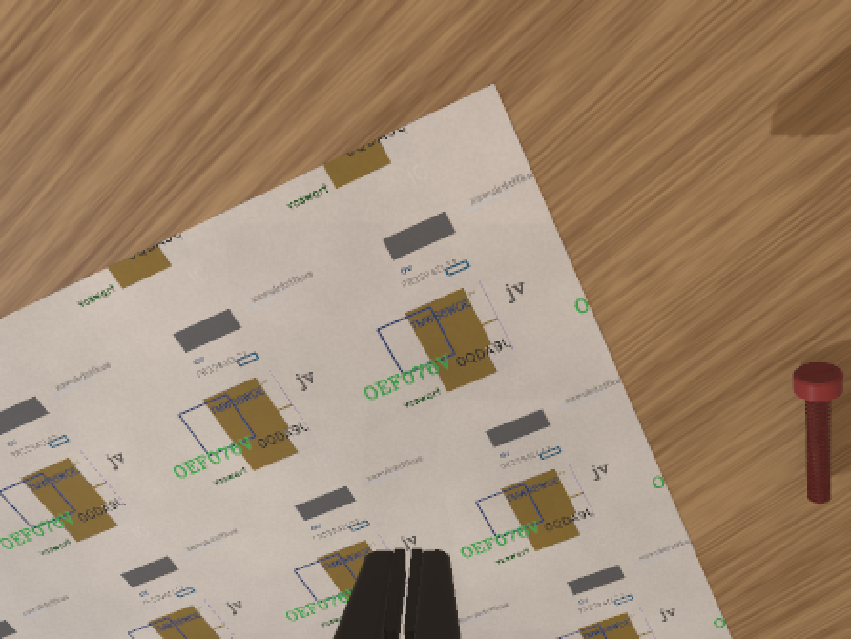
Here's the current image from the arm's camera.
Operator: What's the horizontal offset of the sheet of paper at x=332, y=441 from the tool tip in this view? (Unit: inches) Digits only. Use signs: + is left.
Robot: +1
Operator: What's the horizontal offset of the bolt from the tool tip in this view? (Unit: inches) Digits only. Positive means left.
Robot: -4
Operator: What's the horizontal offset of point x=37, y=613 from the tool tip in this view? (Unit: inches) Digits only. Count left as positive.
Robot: +5
